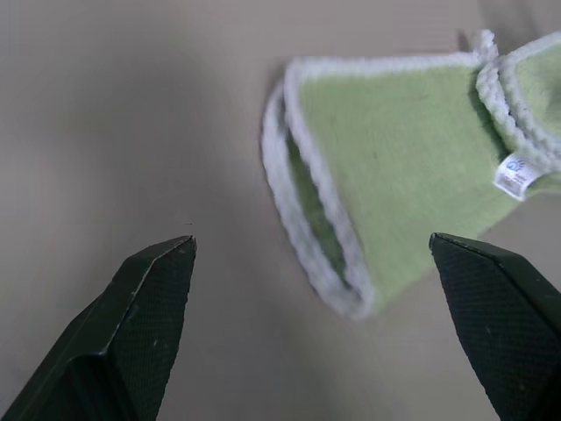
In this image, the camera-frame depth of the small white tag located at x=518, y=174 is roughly 226 mm.
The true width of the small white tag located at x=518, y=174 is 23 mm.
